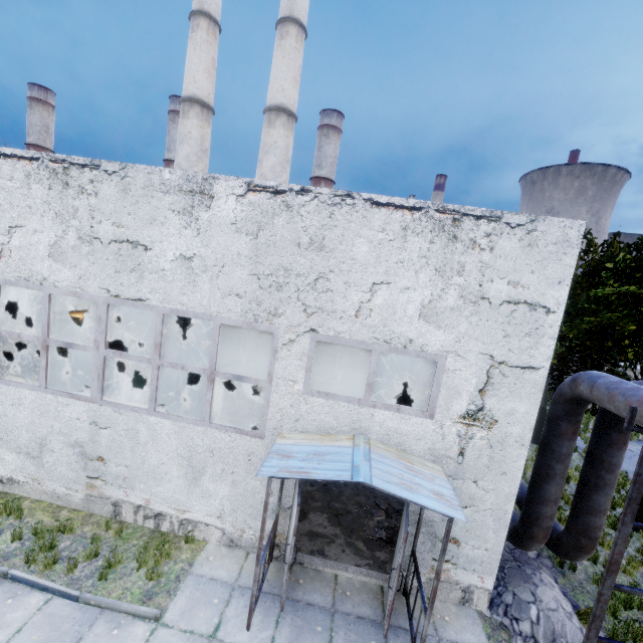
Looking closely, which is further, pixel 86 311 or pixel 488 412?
pixel 86 311

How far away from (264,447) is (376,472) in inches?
104

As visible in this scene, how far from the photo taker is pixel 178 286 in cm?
675

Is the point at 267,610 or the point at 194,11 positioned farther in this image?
the point at 194,11

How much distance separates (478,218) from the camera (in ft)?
19.3

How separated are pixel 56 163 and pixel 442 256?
26.8ft

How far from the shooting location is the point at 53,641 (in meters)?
5.11

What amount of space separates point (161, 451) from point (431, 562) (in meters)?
6.31

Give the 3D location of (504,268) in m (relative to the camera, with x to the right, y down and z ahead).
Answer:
(3.39, -0.97, 5.94)

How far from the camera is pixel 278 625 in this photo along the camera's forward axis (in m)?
5.85

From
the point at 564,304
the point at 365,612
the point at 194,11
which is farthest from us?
the point at 194,11

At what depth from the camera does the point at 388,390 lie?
13.8m

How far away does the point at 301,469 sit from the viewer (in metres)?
5.37

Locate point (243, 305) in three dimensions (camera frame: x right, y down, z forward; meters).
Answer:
(-1.60, -0.32, 6.62)

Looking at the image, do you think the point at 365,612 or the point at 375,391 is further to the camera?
the point at 375,391

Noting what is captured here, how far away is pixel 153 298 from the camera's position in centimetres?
685

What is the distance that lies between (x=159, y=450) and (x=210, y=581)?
111 inches

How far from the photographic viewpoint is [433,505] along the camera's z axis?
198 inches

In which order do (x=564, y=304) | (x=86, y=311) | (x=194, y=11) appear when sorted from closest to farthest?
(x=564, y=304), (x=86, y=311), (x=194, y=11)

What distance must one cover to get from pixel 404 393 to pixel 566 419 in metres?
12.4

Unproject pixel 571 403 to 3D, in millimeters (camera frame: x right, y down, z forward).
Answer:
(4996, 1639, 6434)

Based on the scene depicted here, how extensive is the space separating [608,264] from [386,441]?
367 inches

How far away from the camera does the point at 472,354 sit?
6176 millimetres
